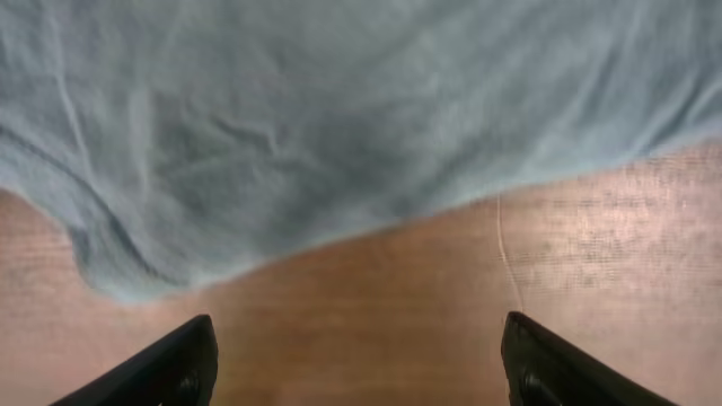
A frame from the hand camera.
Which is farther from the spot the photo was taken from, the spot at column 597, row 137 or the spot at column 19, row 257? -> The spot at column 19, row 257, I'd say.
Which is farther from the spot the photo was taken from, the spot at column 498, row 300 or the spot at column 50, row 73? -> The spot at column 498, row 300, I'd say.
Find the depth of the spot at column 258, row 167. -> Close to 4 in.
